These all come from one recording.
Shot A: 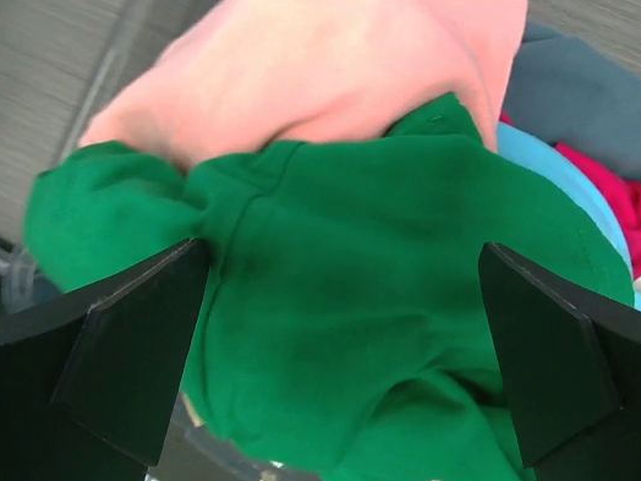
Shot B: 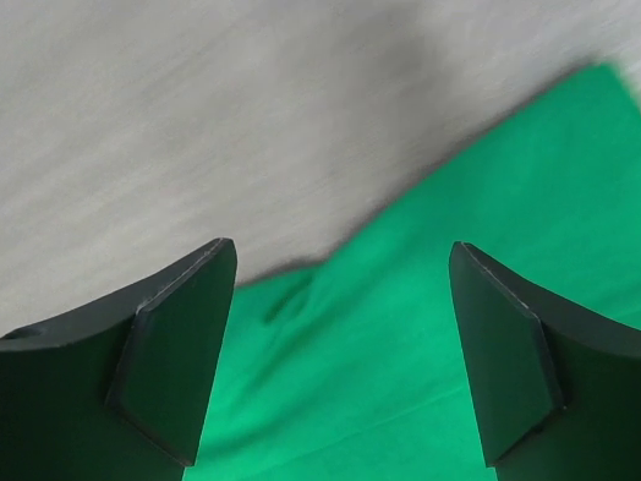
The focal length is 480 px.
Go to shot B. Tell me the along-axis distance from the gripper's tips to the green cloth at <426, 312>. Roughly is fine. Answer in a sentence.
The forward offset of the green cloth at <426, 312> from the gripper's fingertips along the tool axis is 27 mm.

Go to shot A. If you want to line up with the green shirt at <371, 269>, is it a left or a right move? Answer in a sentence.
To grasp the green shirt at <371, 269>, the jaws have to slide right.

